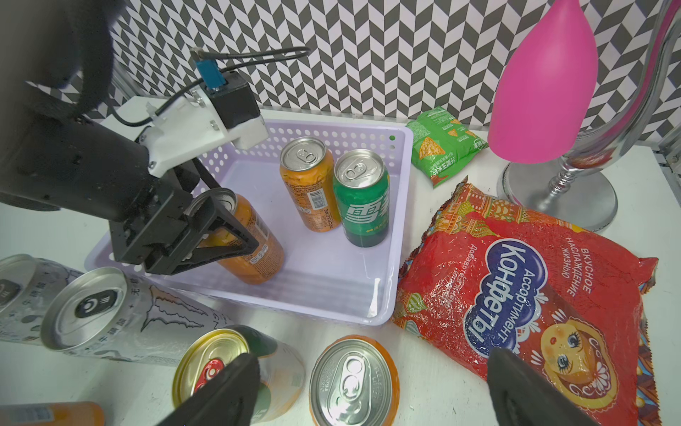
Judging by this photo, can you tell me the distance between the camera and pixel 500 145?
0.824ft

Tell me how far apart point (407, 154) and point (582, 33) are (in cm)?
17.8

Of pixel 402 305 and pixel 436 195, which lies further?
pixel 436 195

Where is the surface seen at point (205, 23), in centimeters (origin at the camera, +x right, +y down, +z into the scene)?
(-28.4, -34.3, 43.8)

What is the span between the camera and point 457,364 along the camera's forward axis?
10.14 inches

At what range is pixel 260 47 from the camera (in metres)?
0.45

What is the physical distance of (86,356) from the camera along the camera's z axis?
0.16 metres

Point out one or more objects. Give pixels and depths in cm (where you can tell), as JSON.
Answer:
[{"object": "green bag", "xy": [442, 144], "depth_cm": 39.2}, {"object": "basket", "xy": [331, 307]}, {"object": "green can", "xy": [363, 199], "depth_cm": 25.4}, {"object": "red bag", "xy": [515, 288], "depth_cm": 25.0}]

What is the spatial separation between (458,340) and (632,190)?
14.82 inches

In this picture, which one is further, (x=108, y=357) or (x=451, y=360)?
(x=451, y=360)

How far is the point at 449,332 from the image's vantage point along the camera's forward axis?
0.24 meters

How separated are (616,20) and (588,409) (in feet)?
1.40

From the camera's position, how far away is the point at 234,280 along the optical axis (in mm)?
321

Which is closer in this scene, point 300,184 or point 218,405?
point 218,405

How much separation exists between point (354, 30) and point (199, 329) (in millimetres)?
443

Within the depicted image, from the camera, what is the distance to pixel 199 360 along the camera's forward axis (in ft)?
0.56

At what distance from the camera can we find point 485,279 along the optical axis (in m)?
0.26

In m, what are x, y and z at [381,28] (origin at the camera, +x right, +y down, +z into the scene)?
(0.034, -0.287, 0.375)
